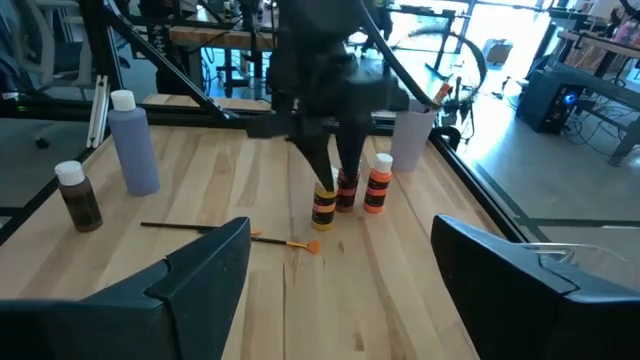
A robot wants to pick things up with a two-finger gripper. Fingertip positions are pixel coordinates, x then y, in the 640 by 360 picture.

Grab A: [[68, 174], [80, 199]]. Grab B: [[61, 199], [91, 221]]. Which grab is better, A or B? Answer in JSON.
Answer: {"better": "A", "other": "misses"}

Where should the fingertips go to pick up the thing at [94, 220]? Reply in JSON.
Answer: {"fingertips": [[45, 190], [102, 182]]}

